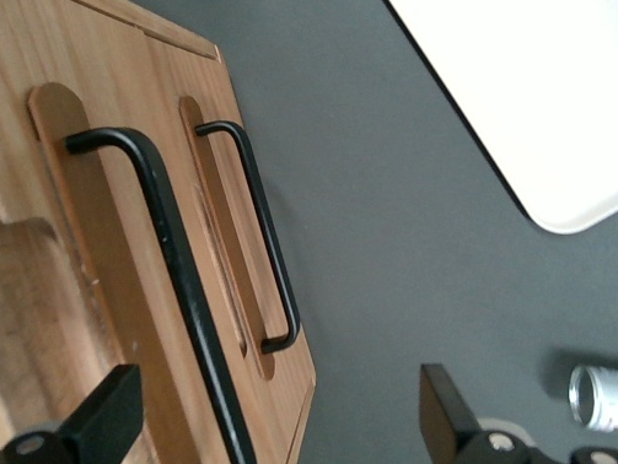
Query: Distance from camera: which is greater, pixel (382, 456) or pixel (456, 127)?
Result: pixel (382, 456)
Query: Distance of pixel (456, 127) relative to pixel (563, 151)?
Result: ~9.5 cm
Query: Find the depth of pixel (563, 151).
Result: ~41.2 cm
Query: Please tell me the depth of pixel (451, 200) as seen from the camera.
Result: ~43.6 cm
Query: Checking: how far is pixel (554, 135) from my camera right now?
Result: ~41.0 cm
Query: Camera-to-pixel (247, 81) range?
Result: ~43.6 cm
